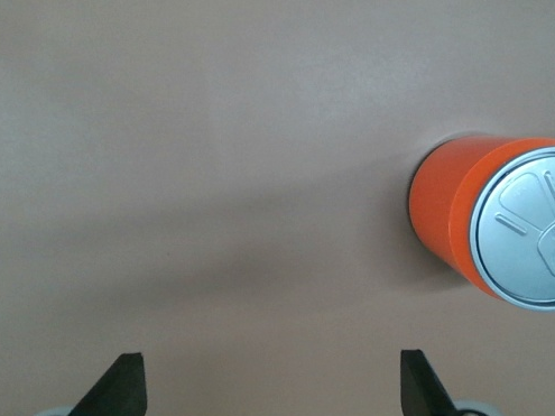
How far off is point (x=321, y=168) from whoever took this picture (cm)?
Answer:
61.2 cm
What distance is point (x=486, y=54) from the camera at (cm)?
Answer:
57.1 cm
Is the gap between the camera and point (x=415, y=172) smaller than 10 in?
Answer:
No
